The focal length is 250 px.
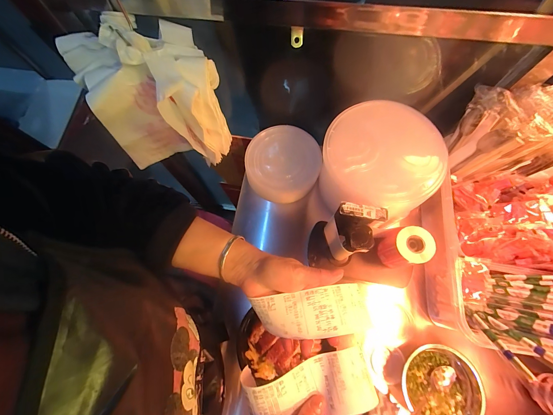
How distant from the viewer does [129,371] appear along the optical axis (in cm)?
17.3

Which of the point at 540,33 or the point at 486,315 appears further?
the point at 486,315

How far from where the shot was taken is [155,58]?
0.398 meters

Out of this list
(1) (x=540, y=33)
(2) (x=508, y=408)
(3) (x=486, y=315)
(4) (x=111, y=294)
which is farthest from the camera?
(2) (x=508, y=408)

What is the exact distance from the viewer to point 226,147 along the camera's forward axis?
1.865ft

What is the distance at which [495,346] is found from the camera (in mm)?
380

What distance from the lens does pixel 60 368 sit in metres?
0.148

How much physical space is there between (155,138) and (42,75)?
122.7 centimetres

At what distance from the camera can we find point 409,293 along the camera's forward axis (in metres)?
0.547

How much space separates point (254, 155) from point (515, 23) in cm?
45.5

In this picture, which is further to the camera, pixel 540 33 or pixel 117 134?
pixel 117 134

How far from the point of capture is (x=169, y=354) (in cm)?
23.4

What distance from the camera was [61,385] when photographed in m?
0.146

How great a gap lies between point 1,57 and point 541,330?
1.984 metres

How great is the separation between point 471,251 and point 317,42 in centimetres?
50.3

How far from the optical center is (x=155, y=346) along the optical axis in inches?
8.13

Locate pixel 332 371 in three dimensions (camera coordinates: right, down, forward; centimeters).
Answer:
(5.8, 16.9, 25.9)

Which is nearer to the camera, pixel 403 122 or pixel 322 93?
pixel 403 122

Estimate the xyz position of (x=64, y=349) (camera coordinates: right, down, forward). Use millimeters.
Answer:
(-128, 86, 151)

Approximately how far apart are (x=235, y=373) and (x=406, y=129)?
0.595 m

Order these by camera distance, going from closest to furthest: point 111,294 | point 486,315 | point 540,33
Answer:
point 111,294, point 540,33, point 486,315

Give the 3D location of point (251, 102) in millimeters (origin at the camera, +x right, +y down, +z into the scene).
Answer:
(-65, -274, 650)

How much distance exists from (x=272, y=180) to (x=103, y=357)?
0.447 metres
